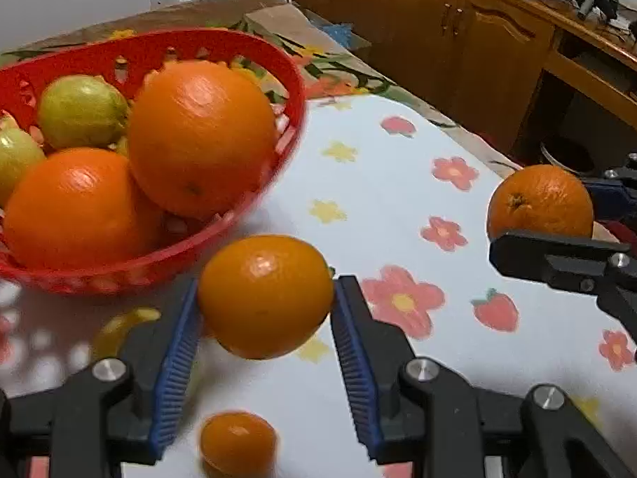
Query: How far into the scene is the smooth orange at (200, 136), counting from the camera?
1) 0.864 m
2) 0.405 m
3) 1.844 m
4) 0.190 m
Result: 4)
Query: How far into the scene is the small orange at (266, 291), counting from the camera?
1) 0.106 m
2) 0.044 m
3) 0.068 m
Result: 1)
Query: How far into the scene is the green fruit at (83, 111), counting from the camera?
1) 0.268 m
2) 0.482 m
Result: 1)
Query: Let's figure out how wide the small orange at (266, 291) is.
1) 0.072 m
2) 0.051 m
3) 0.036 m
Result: 3)
